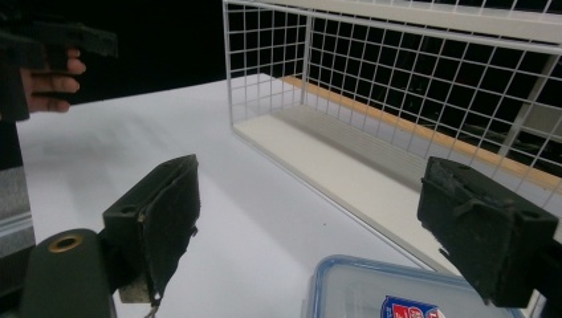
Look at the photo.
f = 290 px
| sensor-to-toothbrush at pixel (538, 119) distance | not in the image |
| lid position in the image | (411, 292) |
